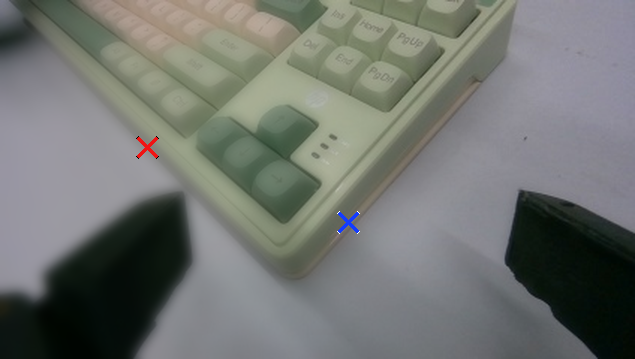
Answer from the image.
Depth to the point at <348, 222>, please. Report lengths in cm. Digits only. 12.6
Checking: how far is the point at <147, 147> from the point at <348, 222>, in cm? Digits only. 11.7
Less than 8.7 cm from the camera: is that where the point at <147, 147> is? No.
